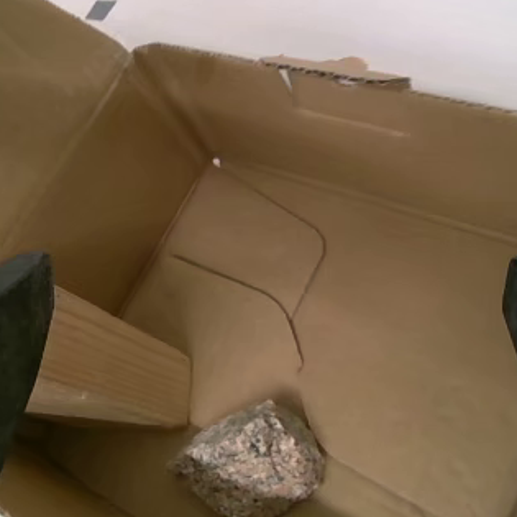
Query: Which side of the block @ x=107, y=375 needs a block so the rock can't slide sideways into it, right or left, from the camera's view?
Result: right
Query: Suppose two copies of the block @ x=107, y=375 slid sideways at the same speed in opposite directions. Which way, left or right, is the one that exits the photo first going?
Result: left
